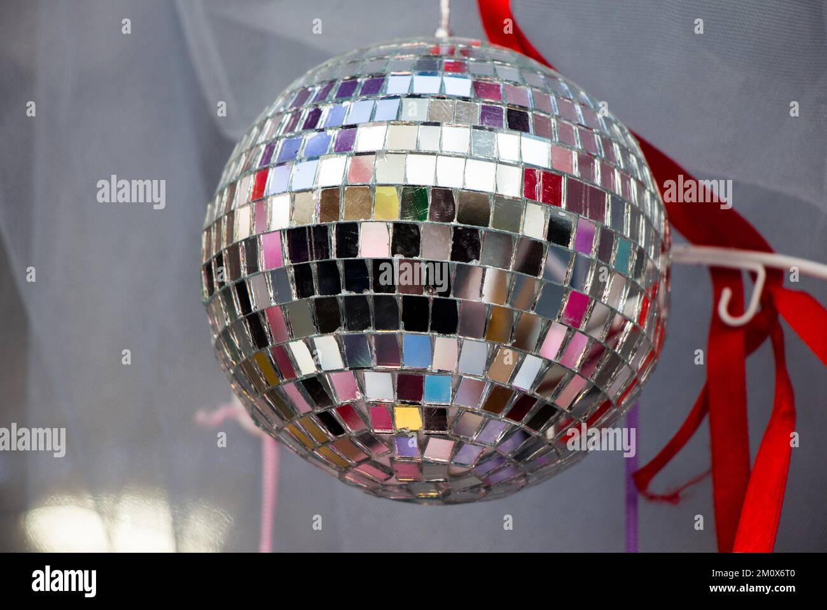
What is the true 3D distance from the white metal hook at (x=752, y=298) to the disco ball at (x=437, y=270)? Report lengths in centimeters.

They're about 24.8cm apart.

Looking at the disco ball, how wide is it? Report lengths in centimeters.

Roughly 12.9cm.

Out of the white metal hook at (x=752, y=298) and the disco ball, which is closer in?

The disco ball is closer to the camera.

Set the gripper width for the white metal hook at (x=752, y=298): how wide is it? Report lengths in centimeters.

Best guess: 1.5cm.

